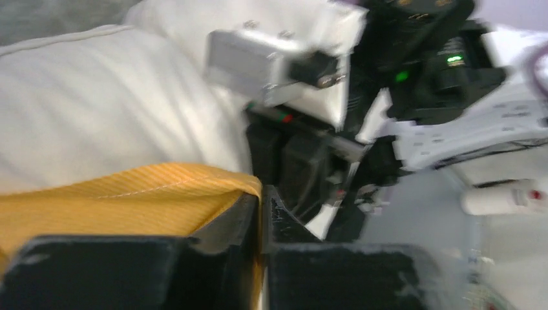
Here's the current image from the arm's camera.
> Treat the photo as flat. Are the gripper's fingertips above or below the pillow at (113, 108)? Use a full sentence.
In the photo, the gripper's fingertips are below the pillow at (113, 108).
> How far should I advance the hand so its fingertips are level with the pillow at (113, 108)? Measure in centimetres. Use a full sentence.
Looking down the gripper's axis, the fingertips are behind the pillow at (113, 108) by 5.2 cm.
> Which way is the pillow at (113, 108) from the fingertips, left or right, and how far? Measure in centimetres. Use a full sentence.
To line the gripper up with the pillow at (113, 108), it needs to move 9.5 cm left.
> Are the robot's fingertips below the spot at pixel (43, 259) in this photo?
No.
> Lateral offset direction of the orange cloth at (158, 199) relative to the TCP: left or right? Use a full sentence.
The orange cloth at (158, 199) lies to the gripper's left.
